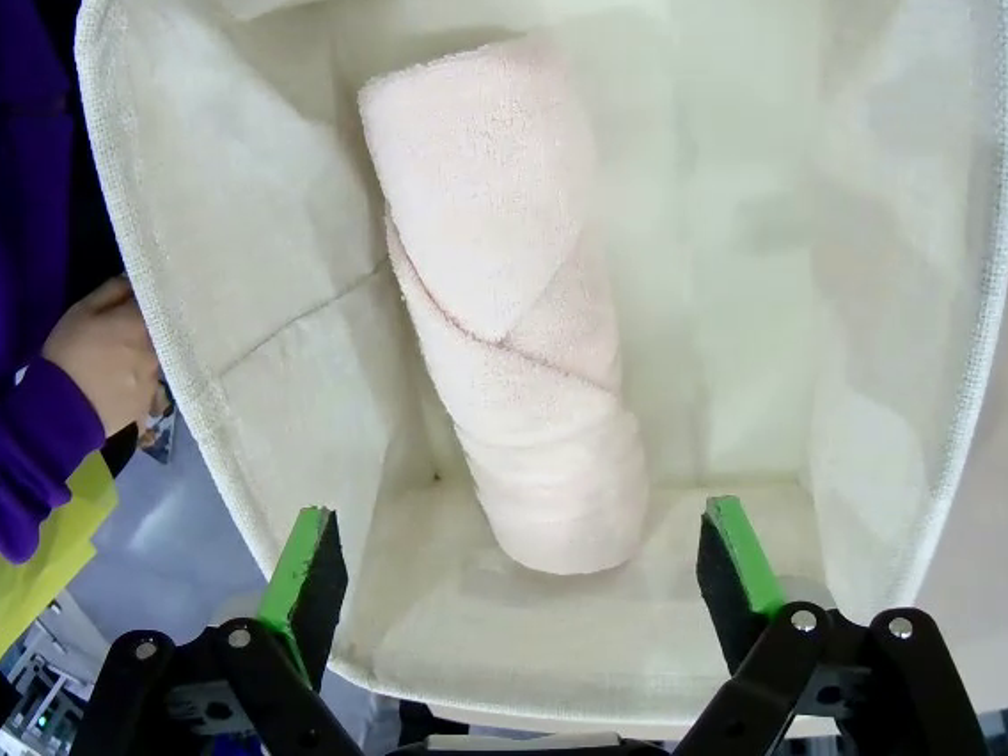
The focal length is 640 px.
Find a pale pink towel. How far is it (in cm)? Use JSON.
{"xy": [480, 135], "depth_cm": 18.3}
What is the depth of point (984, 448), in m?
0.274
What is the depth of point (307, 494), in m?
0.228
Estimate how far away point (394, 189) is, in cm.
20.0
